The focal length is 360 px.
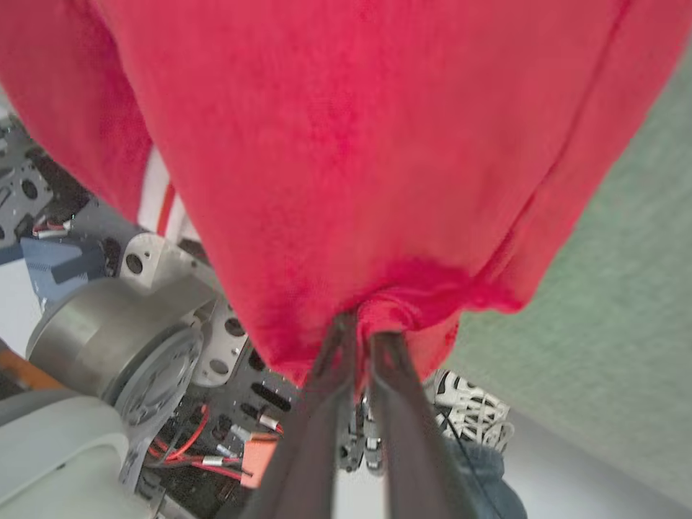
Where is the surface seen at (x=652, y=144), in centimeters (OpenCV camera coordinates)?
(7.4, -2.8, 8.3)

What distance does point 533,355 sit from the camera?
0.403ft

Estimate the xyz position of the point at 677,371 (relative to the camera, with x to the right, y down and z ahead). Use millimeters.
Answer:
(106, 36, 108)

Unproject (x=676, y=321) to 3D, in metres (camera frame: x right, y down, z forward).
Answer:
(0.098, 0.018, 0.101)

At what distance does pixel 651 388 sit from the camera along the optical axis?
0.114 meters

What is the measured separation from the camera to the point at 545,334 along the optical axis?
118 millimetres

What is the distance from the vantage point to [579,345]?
0.115m

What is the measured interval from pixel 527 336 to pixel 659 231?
5.0cm

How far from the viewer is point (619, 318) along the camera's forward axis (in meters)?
0.107

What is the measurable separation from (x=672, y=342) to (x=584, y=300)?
2.9cm

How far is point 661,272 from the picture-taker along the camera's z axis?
0.317ft

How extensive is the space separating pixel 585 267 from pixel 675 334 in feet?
0.118

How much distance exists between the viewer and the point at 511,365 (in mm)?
127

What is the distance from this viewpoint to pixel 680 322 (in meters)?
0.101

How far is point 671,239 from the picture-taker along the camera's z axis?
9.2cm
